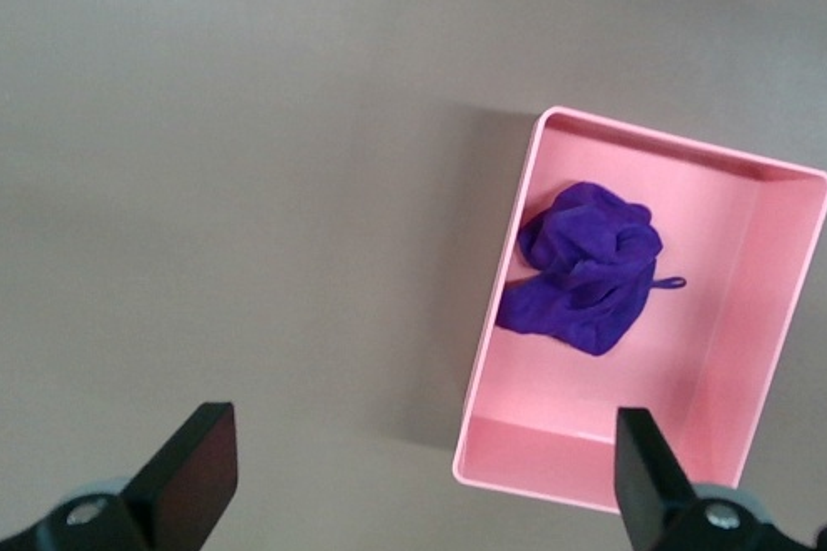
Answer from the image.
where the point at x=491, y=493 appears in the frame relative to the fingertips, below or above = Below.
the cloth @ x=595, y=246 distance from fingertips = 0.404 m.
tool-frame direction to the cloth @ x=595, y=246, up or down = Down.
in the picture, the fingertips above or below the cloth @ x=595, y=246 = Below.
